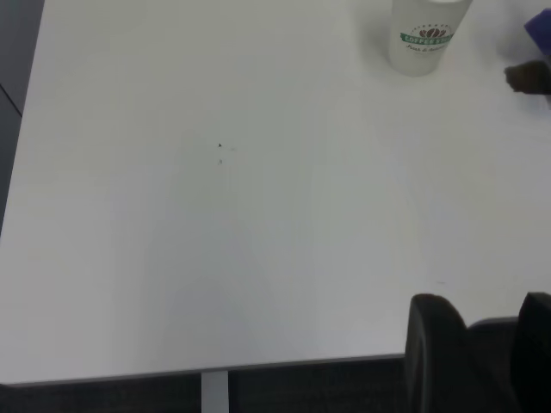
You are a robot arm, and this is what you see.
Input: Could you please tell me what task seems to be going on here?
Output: Possibly reaching toward items on a table
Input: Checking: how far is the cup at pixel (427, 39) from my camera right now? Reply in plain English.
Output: 55.8 centimetres.
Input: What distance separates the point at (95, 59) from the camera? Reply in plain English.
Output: About 62.9 centimetres.
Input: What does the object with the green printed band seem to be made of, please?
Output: It seems to be made of paper.
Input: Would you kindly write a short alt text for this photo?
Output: A mostly empty white tabletop seen from above, with a few items near its upper right and a black gripper at the lower right.
